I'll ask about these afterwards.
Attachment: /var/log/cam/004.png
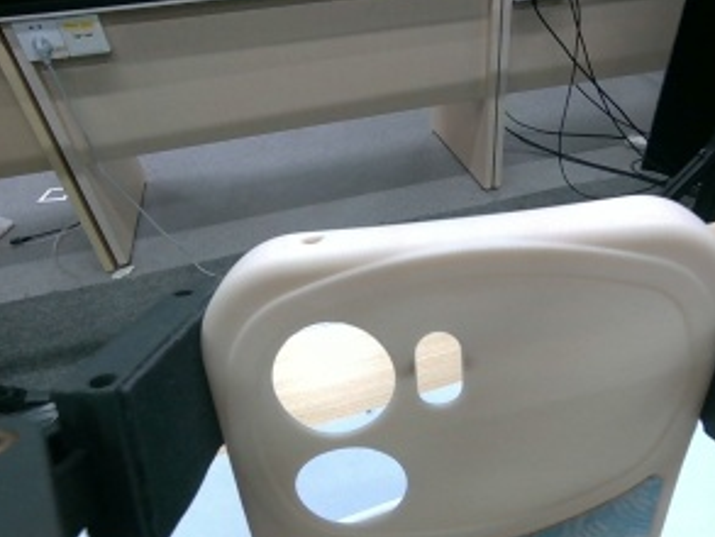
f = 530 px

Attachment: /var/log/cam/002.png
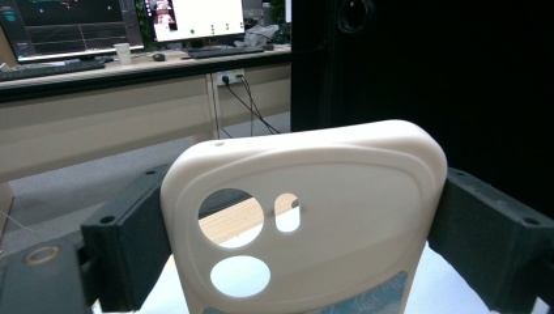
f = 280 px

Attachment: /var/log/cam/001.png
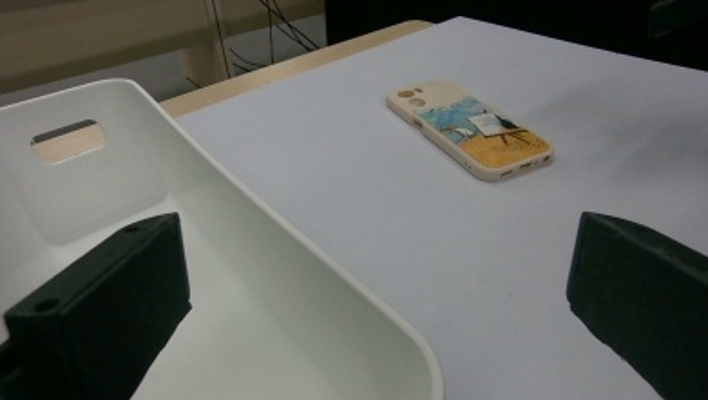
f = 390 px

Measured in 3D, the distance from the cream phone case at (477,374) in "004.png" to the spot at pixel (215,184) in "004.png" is 2.05 metres.
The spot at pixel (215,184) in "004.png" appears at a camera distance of 2.03 metres.
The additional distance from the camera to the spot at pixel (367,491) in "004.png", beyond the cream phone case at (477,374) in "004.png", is 0.20 metres.
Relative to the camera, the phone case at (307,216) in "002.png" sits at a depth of 0.08 metres.
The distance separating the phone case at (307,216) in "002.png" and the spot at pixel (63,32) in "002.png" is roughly 1.90 metres.
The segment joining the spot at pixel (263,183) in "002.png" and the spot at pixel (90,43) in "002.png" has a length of 1.89 metres.
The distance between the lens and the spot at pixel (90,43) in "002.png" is 1.54 metres.
